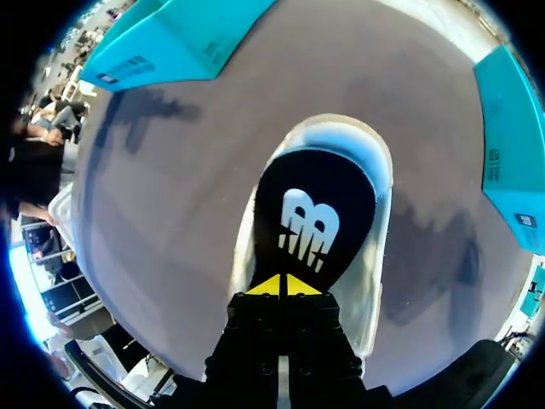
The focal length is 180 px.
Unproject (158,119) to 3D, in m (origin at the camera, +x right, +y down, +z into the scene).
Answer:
(-0.189, -0.135, 0.195)

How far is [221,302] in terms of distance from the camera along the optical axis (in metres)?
0.20

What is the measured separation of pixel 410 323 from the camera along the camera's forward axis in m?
0.17

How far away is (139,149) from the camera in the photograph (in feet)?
0.67

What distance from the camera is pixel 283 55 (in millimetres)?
165

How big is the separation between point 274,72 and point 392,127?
0.15 metres

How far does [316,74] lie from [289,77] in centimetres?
3.2

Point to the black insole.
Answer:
(311, 221)

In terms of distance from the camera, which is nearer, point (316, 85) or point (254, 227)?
point (254, 227)

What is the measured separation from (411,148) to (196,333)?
40.5cm

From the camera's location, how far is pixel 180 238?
0.20 m

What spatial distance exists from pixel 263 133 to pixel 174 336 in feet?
1.25

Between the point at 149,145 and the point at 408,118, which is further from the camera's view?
the point at 149,145

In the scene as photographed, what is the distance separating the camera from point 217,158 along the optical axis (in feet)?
0.61

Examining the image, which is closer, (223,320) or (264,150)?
(264,150)

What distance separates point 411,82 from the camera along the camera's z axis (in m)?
0.14

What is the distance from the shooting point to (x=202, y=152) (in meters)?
0.19

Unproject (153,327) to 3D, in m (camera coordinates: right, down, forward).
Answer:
(-0.278, 0.251, 0.241)
